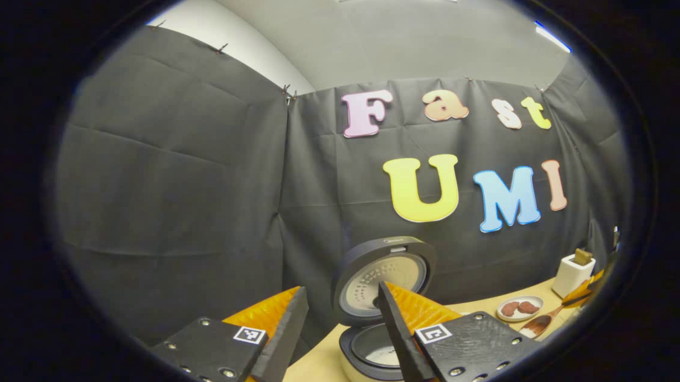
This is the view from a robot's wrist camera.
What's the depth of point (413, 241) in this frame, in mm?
346

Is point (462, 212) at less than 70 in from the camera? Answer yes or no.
yes

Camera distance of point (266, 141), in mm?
969

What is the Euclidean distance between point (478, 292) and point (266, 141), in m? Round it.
1.39

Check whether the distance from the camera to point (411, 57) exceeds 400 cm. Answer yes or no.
no

